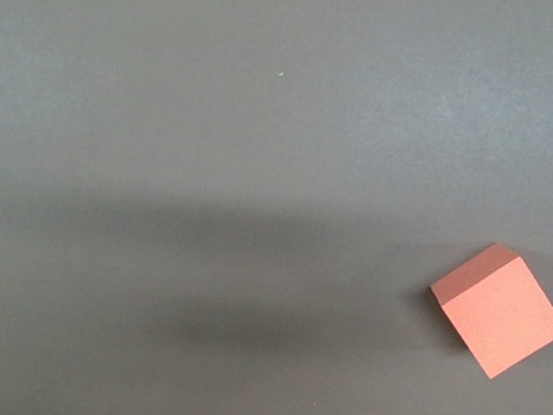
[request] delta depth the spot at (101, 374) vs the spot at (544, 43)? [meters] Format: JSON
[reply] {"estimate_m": 0.076}
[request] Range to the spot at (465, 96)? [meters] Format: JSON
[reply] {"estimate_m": 0.394}
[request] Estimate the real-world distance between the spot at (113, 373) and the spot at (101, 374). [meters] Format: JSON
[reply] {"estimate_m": 0.010}
